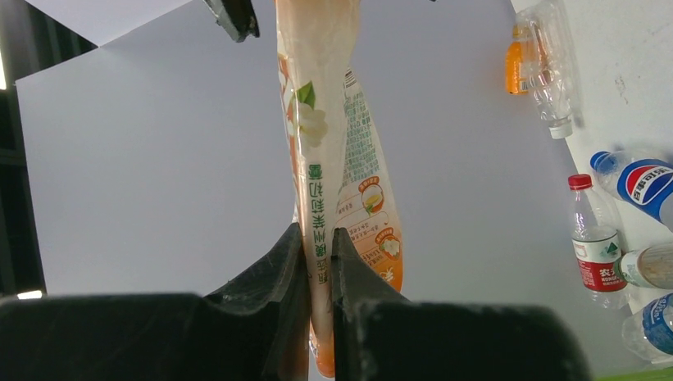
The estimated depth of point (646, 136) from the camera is 17 inches.
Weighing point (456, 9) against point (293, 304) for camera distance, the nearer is point (293, 304).
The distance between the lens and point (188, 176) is 32 inches.
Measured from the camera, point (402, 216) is 28 inches away.
